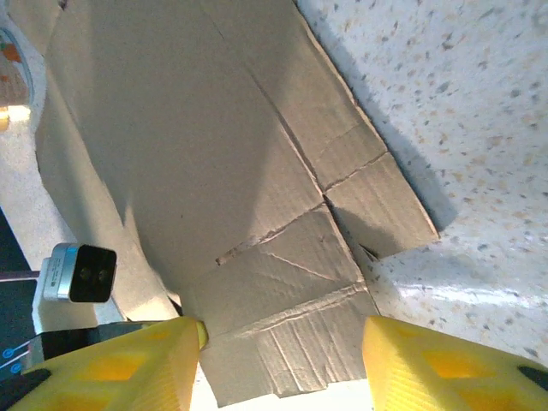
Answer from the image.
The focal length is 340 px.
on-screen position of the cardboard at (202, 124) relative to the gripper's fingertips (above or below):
Above
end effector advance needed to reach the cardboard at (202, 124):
5.1 inches
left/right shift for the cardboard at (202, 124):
Left 1.7 inches
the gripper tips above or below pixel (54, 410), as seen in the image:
Above
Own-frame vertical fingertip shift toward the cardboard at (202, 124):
Up
